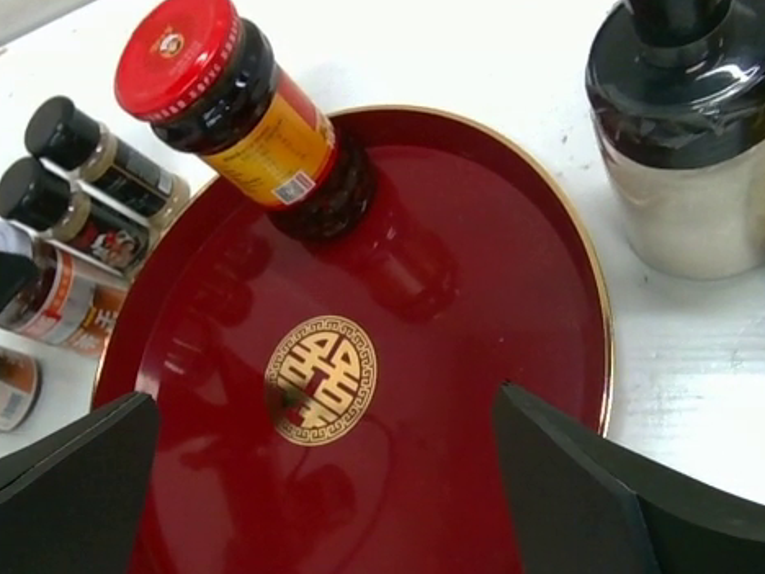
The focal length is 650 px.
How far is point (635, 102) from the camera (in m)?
0.18
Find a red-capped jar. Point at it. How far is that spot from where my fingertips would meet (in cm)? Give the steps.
Where the fingertips would meet: at (322, 404), depth ≈ 14.9 cm
Red-capped jar: at (198, 71), depth ≈ 25.6 cm
Forward = object depth − fingertip depth = 25.6 − 14.9 = 10.7 cm
Right of the fingertips ≈ -5.3 cm
Down from the fingertips ≈ -11.9 cm
Distance = √(forward² + right² + down²) = √(10.7² + (-5.3)² + (-11.9)²) = 16.9 cm
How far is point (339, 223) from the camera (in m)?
0.35
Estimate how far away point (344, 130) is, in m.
0.35
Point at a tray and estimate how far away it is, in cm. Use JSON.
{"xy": [326, 560], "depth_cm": 30.2}
